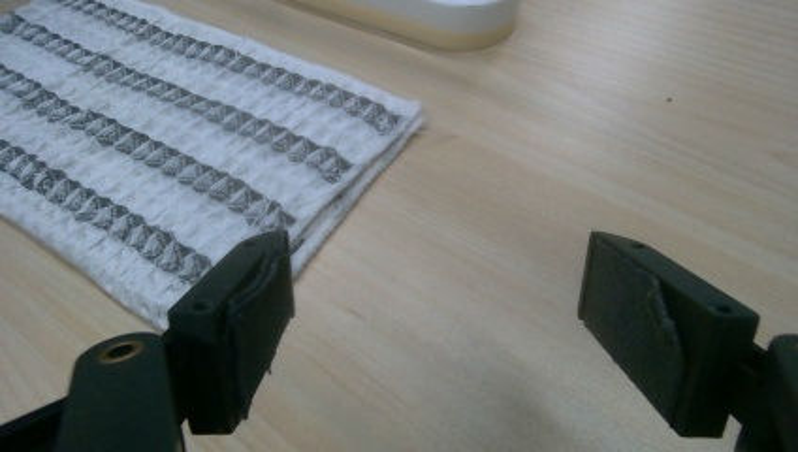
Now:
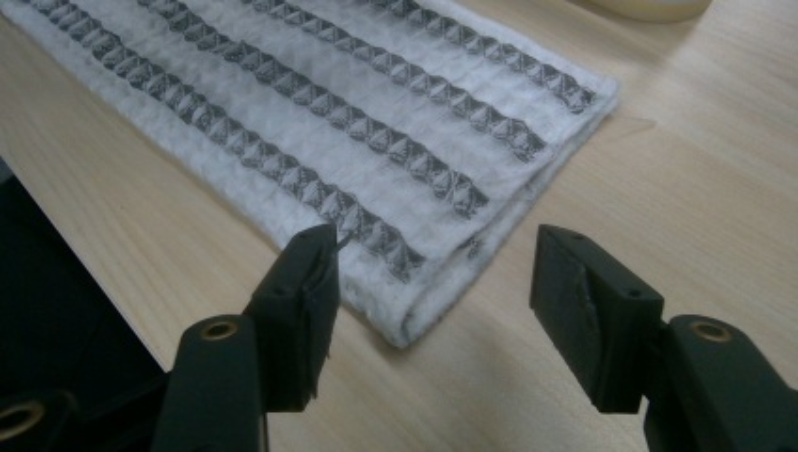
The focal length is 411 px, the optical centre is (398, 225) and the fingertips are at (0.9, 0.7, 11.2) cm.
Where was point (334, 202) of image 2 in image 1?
[155, 241]
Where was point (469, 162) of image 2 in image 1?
[282, 190]
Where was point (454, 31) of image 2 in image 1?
[283, 78]
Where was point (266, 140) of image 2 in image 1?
[100, 194]
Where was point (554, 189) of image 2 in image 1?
[363, 203]
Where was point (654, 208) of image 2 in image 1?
[451, 207]
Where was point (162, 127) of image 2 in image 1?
[3, 195]
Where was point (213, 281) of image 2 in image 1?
[42, 329]
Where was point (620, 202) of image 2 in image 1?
[421, 207]
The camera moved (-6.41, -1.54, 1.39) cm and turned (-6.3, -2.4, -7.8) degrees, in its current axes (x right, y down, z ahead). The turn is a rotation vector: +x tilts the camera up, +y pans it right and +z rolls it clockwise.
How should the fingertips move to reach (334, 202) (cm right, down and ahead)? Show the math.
Match in image 1: (155, 241)
Lens distortion: small
With the camera's turn undone = (155, 241) rotated by (6.3, 2.4, 7.8) degrees = (179, 165)
Shift in x = 179 - 334 = -155 px
Pixels from centre = 179 - 398 = -219 px
Depth = (focal length * move right - pixels from centre * move ahead) / shift = (411 * (-6.41) - (-219) * 1.39) / (-155) = (-2634.51 - (-304.41)) / (-155) = -2330.1 / (-155) = 15.0 cm
Right of the camera = (x - centre x) * depth / focal length = (334 - 398) * 15.0 / 411 = -2.3 cm
Down from the camera = (y - centre y) * depth / focal length = (202 - 225) * 15.0 / 411 = -0.8 cm
Offset = (right, down, depth) - fingertips = (-2.3, -0.8, 15.0) - (0.9, 0.7, 11.2) = (-3.2, -1.5, 3.8) cm
Between the fingers? no
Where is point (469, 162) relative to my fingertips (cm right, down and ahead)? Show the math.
Match in image 1: (282, 190)
Lens distortion: small
With the camera's turn undone = (282, 190) rotated by (6.3, 2.4, 7.8) degrees = (307, 130)
Shift in x = 307 - 469 = -162 px
Pixels from centre = 307 - 398 = -91 px
Depth = (focal length * move right - pixels from centre * move ahead) / shift = (411 * (-6.41) - (-91) * 1.39) / (-162) = (-2634.51 - (-126.49)) / (-162) = -2508.02 / (-162) = 15.5 cm
Right of the camera = (x - centre x) * depth / focal length = (469 - 398) * 15.5 / 411 = 2.7 cm
Down from the camera = (y - centre y) * depth / focal length = (162 - 225) * 15.5 / 411 = -2.4 cm
Offset = (right, down, depth) - fingertips = (2.7, -2.4, 15.5) - (0.9, 0.7, 11.2) = (1.8, -3.1, 4.3) cm
Between the fingers? no
